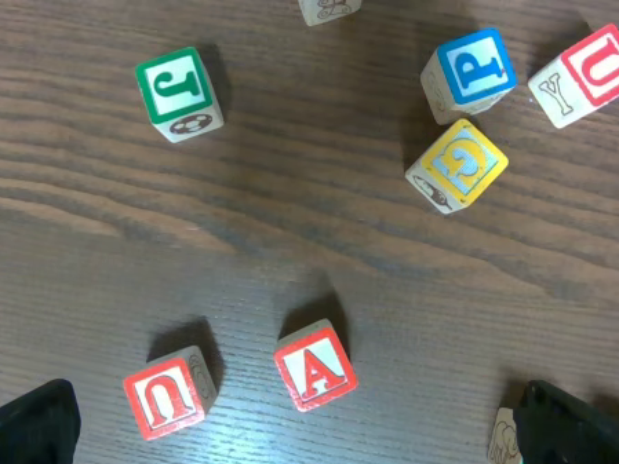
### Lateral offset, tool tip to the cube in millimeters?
Close to 9 millimetres to the right.

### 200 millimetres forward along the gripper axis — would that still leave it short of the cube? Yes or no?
no

